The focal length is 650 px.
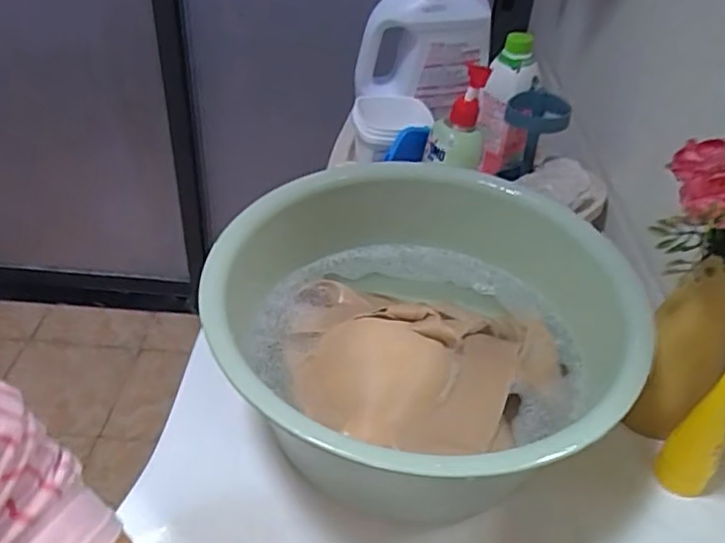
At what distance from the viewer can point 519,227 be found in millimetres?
560

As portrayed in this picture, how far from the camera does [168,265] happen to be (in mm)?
1969

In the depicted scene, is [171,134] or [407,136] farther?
[171,134]

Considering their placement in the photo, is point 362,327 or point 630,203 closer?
point 362,327

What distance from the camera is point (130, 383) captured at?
1.73m

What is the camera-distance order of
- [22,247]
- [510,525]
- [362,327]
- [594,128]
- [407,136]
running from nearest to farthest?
1. [510,525]
2. [362,327]
3. [407,136]
4. [594,128]
5. [22,247]

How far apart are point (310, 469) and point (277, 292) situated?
152mm

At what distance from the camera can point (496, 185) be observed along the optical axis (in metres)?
0.57

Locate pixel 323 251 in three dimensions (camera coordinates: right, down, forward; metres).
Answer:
(-0.036, -0.018, 0.584)

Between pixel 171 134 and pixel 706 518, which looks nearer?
pixel 706 518

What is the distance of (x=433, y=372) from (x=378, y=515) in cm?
11.0

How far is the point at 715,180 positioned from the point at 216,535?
40.7 centimetres

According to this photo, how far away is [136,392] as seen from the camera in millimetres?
1697

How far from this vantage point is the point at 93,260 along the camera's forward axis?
6.562 feet

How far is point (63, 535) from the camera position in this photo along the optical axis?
26.7cm

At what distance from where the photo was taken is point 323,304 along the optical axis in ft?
1.76

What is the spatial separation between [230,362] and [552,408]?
232 millimetres

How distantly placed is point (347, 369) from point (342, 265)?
13.7cm

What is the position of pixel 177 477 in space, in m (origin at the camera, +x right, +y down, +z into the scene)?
(-0.137, 0.153, 0.472)

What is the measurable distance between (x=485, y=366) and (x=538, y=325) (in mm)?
70

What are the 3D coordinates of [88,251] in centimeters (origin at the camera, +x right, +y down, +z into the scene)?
(-84.2, -5.9, 198.6)

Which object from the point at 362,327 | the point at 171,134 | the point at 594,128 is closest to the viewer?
the point at 362,327

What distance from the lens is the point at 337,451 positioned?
0.35 m
